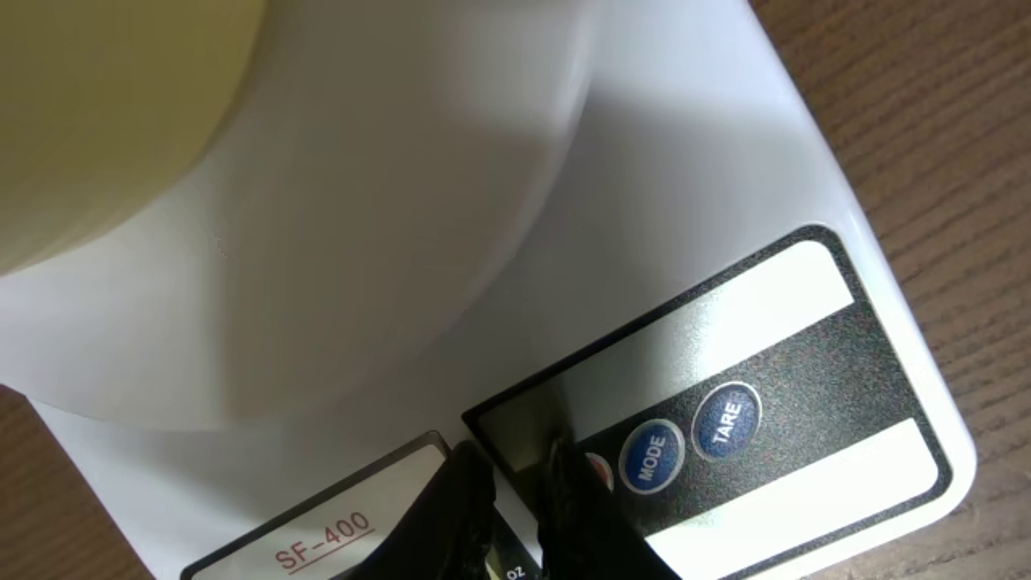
<question>how wide would u say the TARE button @ <728, 421> is
Use inches. Number only.</question>
<answer>0.5</answer>
<question>Between the TARE button @ <728, 421> and the MODE button @ <651, 456>, what's the distance? Use inches. Number only.</question>
<answer>0.6</answer>
